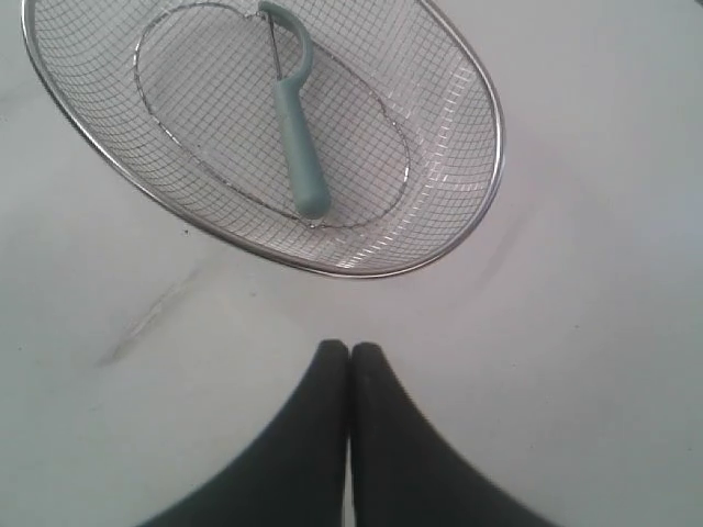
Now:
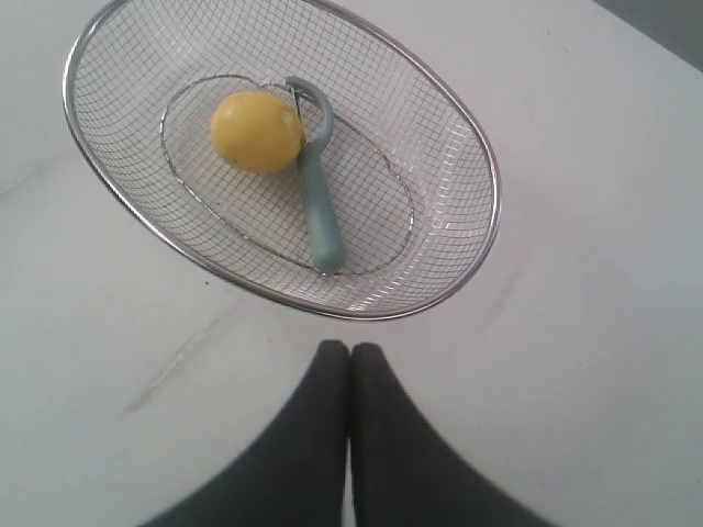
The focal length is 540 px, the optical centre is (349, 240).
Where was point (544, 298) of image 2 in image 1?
[542, 256]
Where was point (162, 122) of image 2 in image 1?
[135, 53]
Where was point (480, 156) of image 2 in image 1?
[484, 103]
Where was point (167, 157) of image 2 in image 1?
[141, 93]
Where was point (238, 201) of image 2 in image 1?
[220, 144]
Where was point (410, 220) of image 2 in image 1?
[405, 170]
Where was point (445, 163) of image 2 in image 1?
[445, 109]
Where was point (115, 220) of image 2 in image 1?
[85, 161]
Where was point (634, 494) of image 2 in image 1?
[622, 457]
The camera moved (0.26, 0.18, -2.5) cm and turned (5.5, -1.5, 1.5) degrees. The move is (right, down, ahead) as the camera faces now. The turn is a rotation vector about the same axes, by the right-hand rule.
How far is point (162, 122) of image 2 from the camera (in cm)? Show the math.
Match in image 1: (135, 53)
Lens distortion: small
Corrected for the turn = (135, 53) rotated by (-5.5, 1.5, -1.5) degrees = (153, 116)
Disparity in x = 153 - 162 = -9 px, too small to triangulate
Depth by eye ≈ 42.2 cm
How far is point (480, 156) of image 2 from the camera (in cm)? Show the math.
Match in image 1: (484, 103)
Lens distortion: small
Corrected for the turn = (484, 103) rotated by (-5.5, 1.5, -1.5) degrees = (493, 153)
Disparity in x = 493 - 480 = 13 px
Pixels from centre = 493 - 349 = 144 px
Depth = (focal length × move right - pixels from centre × move ahead) / disparity = (540 × 0.26 - 144 × (-2.5)) / 13 = (140.4 - (-360)) / 13 = 500.4 / 13 = 38.5 cm
